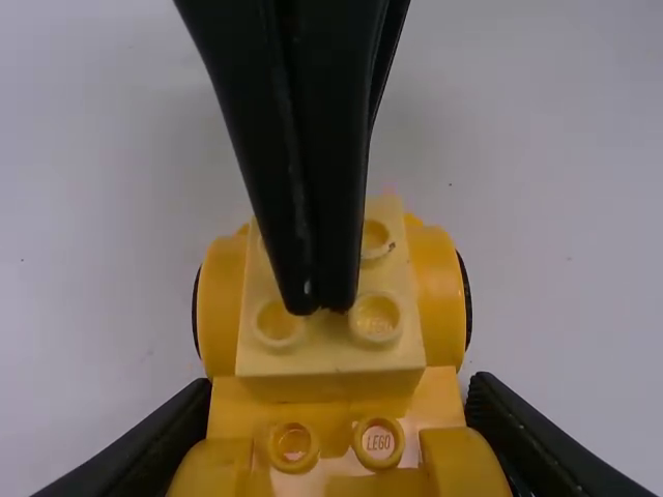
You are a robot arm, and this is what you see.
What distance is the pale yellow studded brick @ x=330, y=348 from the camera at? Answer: 6.7 centimeters
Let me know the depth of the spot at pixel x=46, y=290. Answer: 11.8 centimeters
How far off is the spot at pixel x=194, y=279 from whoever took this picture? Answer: 11.9 centimeters
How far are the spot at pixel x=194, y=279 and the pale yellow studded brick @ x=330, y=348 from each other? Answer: 6.7 centimeters
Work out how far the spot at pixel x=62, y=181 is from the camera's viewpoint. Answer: 13.9 centimeters
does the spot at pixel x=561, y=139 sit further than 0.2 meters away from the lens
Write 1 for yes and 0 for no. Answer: 0
